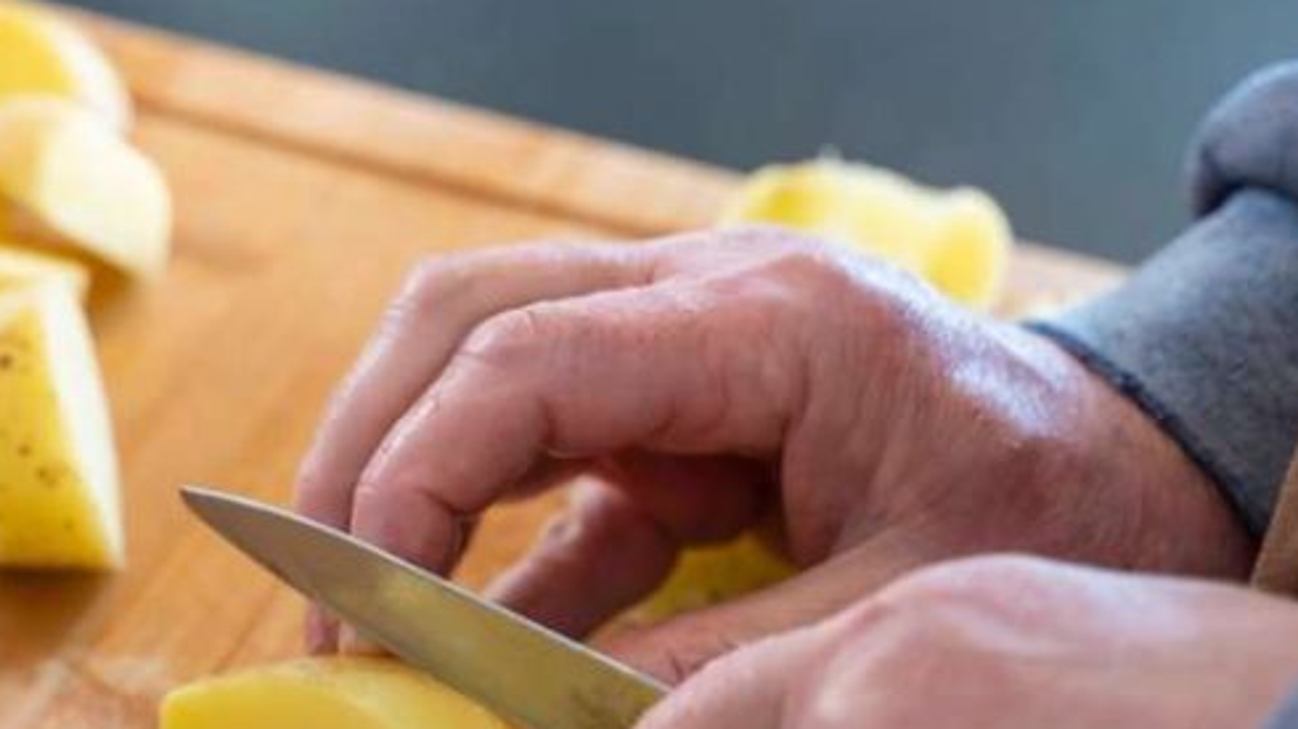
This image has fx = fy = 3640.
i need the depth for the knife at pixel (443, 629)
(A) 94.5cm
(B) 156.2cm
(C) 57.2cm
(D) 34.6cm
(C)

